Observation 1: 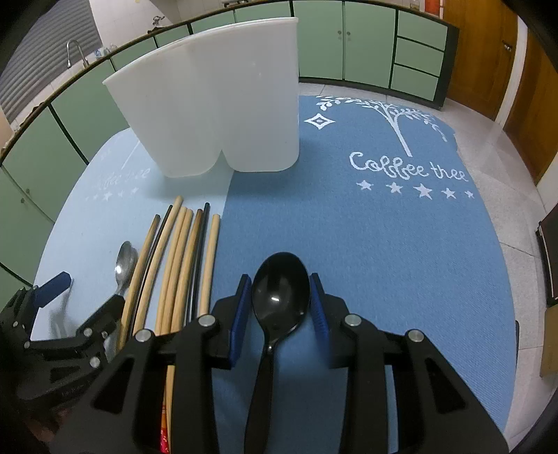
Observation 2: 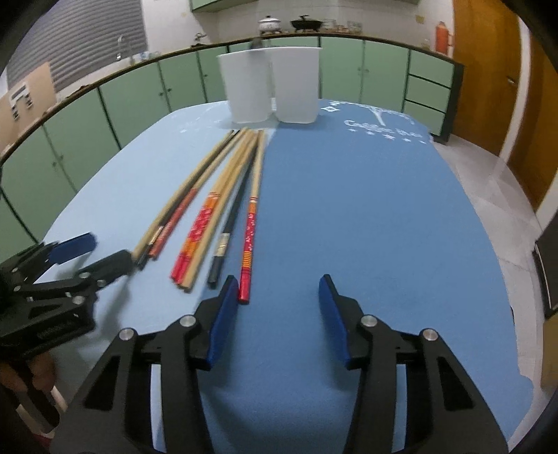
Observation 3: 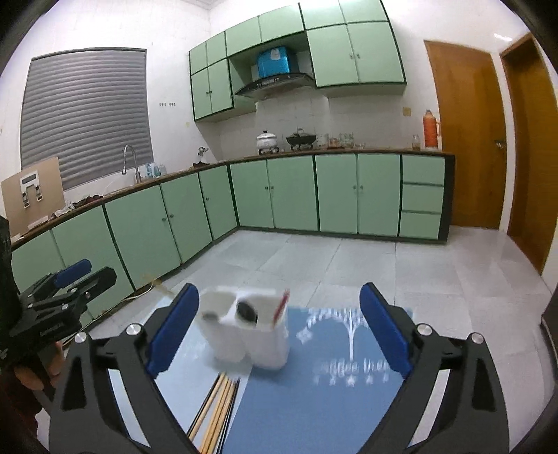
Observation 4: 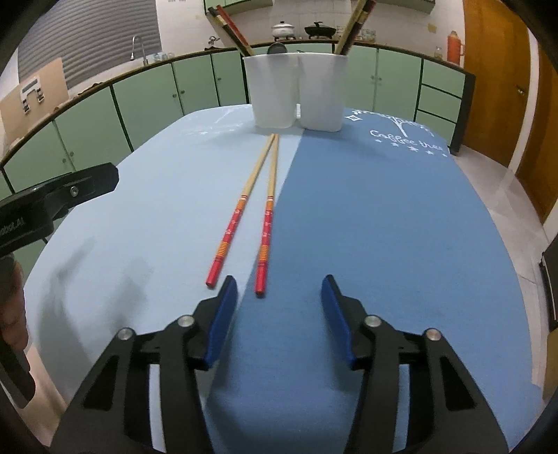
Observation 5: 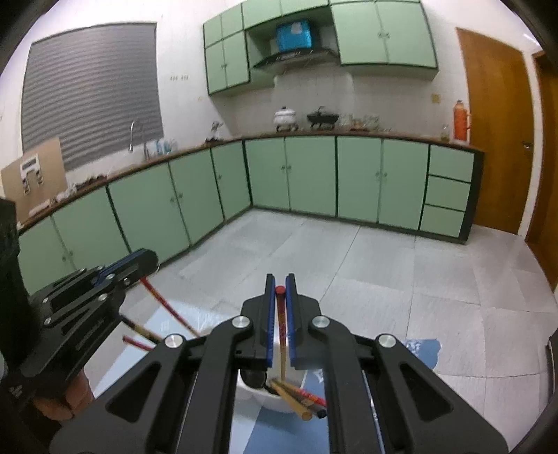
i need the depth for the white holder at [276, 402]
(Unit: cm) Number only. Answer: 18.9
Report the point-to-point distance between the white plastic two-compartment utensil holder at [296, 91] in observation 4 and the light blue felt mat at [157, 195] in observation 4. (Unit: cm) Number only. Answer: 24.1
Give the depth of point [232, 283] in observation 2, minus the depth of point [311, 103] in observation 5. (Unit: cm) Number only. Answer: -185.7
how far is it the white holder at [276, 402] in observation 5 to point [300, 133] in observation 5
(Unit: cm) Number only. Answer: 179.8
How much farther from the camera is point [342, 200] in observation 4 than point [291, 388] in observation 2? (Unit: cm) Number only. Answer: 9.5
